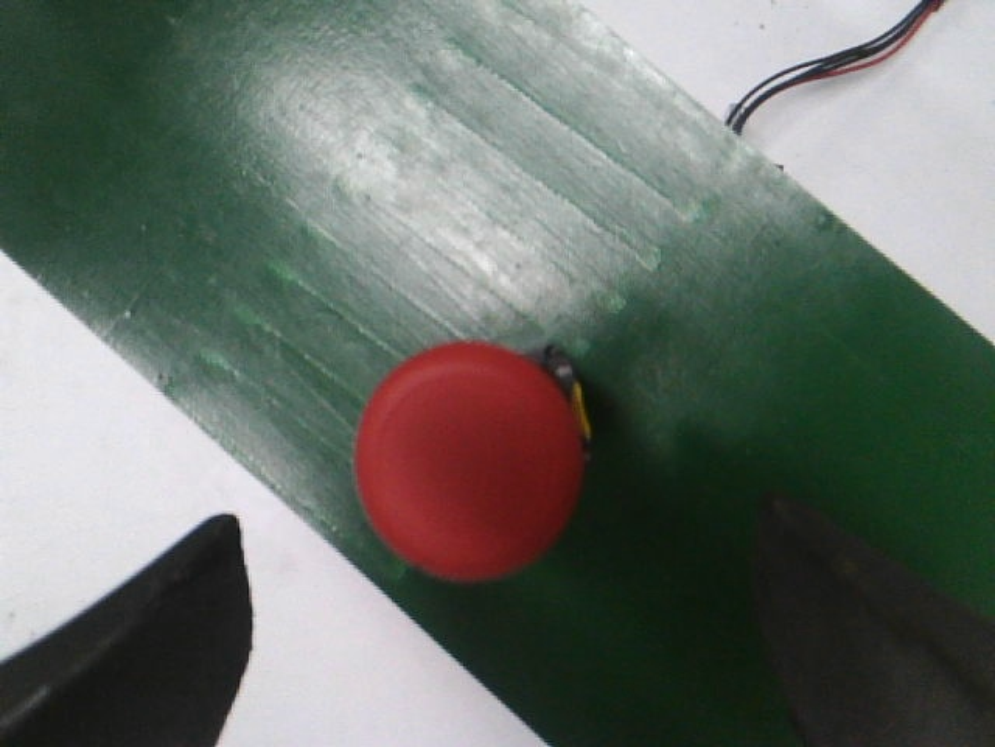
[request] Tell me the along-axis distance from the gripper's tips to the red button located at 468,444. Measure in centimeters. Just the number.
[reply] 1.1
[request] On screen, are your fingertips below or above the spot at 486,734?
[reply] above
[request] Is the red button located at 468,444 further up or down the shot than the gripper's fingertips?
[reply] up
